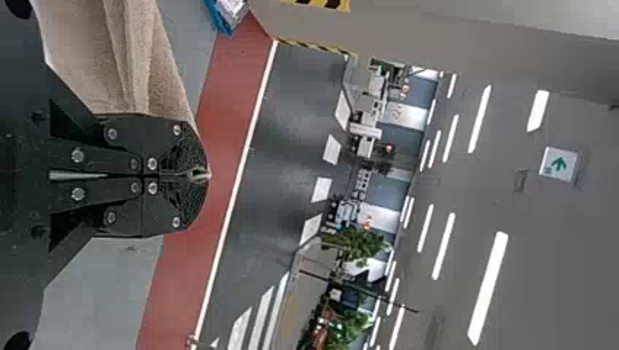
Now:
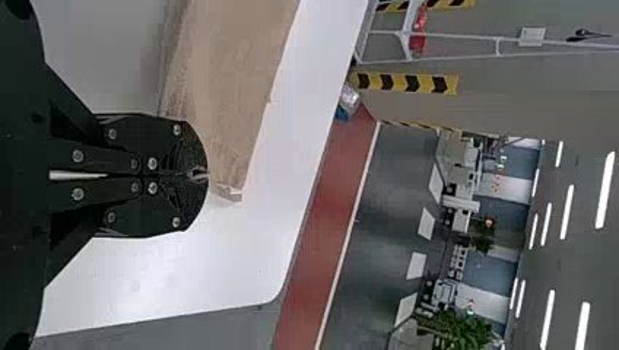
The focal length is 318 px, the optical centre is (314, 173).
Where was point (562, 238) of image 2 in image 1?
[444, 161]
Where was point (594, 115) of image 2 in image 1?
[472, 46]
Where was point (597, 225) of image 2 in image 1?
[469, 150]
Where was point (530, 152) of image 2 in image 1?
[430, 83]
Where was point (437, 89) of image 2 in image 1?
[329, 4]
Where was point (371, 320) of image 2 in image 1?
[277, 240]
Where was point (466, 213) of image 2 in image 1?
[370, 140]
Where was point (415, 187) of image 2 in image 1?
[319, 114]
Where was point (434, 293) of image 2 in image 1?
[337, 213]
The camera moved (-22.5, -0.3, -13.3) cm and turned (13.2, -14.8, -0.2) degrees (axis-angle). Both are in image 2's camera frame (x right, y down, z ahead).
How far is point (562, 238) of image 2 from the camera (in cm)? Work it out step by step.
Same point in image 1: (444, 161)
Lens distortion: small
Corrected for the turn = (444, 161) rotated by (-13.2, 14.8, 0.2) degrees = (558, 240)
Shift in x = 558 − 562 = -4 px, too small to triangulate
Depth by eye ≈ 699.4 cm
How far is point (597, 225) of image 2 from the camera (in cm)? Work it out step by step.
Same point in image 1: (469, 150)
Lens distortion: small
Corrected for the turn = (469, 150) rotated by (-13.2, 14.8, 0.2) degrees = (591, 228)
Shift in x = 591 − 597 = -6 px, too small to triangulate
Depth by eye ≈ 497.9 cm
